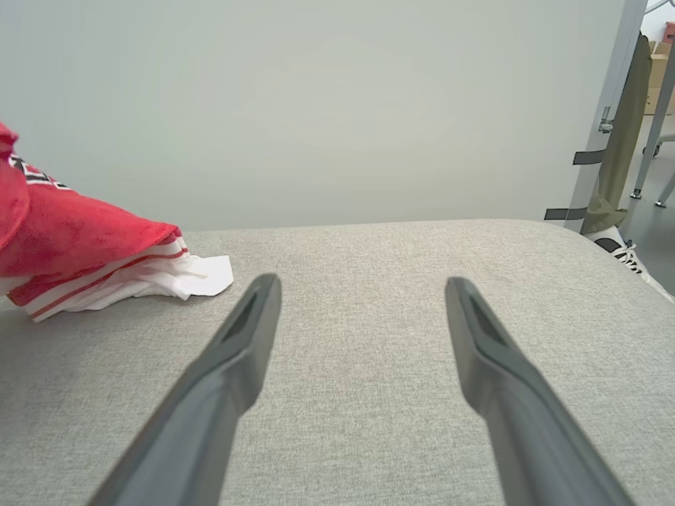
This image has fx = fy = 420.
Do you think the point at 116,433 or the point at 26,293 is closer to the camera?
The point at 116,433
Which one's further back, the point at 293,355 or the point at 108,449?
The point at 293,355
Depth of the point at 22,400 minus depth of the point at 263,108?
-0.337 m
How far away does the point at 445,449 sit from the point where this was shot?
0.221 m
